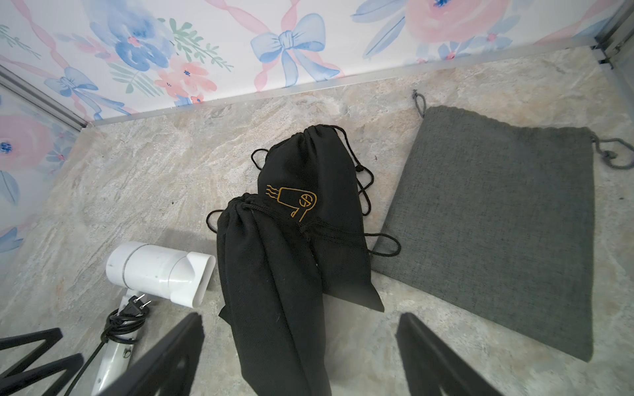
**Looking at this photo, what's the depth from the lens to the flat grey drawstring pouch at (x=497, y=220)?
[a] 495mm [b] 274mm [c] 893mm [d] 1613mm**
[b]

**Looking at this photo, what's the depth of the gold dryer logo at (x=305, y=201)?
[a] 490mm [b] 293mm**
[b]

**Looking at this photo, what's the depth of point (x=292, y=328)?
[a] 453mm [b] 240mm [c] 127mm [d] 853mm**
[b]

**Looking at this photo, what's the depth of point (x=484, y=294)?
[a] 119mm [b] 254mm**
[b]

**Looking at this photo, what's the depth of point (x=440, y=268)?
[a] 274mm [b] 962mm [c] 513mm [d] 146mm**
[a]

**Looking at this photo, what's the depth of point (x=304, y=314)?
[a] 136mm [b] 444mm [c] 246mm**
[c]

